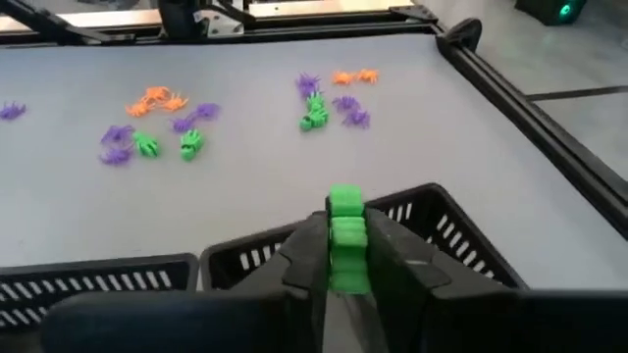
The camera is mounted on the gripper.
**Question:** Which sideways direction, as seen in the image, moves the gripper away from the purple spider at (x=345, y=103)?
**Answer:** left

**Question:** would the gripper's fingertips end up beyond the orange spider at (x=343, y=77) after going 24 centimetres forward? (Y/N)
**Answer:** N

